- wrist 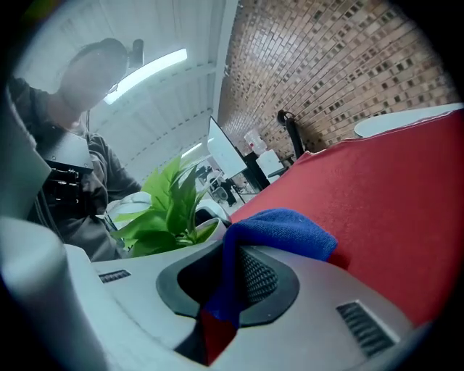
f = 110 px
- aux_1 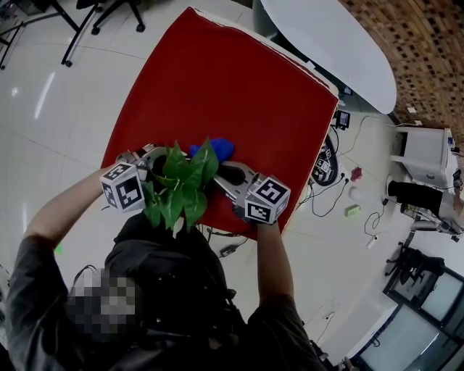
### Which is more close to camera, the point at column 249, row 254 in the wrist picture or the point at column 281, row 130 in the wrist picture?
The point at column 249, row 254 in the wrist picture.

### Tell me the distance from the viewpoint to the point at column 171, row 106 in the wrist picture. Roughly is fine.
212 cm.

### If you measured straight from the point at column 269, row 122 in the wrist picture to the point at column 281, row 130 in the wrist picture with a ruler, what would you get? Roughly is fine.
25 cm.

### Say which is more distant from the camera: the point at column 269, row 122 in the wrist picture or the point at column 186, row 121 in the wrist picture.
The point at column 186, row 121 in the wrist picture.

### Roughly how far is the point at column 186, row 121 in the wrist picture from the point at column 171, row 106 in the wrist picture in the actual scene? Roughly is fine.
88 cm.

